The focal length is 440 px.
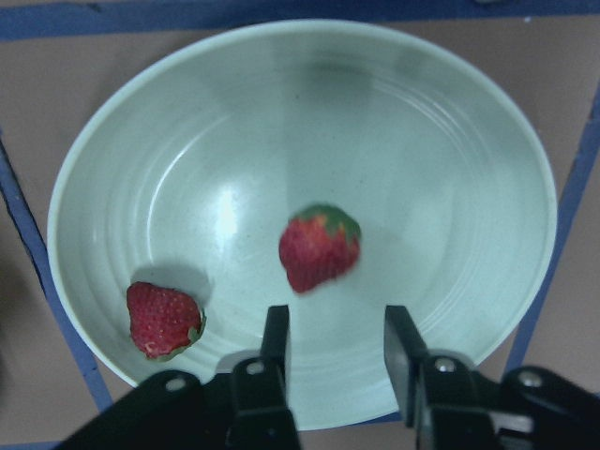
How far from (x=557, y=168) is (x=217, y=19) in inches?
5.94

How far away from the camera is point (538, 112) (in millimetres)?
174

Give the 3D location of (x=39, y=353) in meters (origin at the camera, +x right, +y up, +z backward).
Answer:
(-0.137, -0.067, -0.224)

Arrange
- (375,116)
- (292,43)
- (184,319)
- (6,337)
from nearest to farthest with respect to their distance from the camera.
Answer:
1. (292,43)
2. (375,116)
3. (184,319)
4. (6,337)

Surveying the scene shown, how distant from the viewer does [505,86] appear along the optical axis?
16.8cm

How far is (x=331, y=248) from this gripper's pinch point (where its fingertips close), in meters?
0.037

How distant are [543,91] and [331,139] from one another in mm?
85

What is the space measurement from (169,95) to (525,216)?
0.144 m

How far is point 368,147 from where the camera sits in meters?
0.168

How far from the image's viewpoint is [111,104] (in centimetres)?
13.4

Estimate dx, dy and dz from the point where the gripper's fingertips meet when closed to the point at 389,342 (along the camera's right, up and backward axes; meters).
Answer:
(0.017, -0.003, 0.006)

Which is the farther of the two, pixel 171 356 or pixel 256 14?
pixel 171 356

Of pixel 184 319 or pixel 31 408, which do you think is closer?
pixel 184 319

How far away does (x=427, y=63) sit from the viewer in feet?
0.455

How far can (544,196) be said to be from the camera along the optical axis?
0.547 feet

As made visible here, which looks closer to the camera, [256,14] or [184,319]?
[256,14]

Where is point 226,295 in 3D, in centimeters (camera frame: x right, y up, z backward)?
(-3.7, -3.3, -20.2)

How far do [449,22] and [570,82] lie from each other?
0.184 ft

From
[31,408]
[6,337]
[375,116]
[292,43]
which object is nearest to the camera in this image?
[292,43]

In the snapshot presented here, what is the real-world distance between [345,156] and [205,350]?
11.9 cm

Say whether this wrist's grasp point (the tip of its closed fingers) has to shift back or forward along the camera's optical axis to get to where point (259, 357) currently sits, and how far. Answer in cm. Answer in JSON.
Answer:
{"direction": "back", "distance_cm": 4.2}

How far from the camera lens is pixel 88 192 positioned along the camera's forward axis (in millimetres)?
155

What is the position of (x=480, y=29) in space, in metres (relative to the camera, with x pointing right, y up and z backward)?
(0.061, 0.069, -0.155)

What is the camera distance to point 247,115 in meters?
0.154

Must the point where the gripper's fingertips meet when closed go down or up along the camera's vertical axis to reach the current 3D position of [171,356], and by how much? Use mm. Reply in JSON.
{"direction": "down", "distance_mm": 20}

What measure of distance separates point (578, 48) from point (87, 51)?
176mm

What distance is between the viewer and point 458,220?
0.188 meters
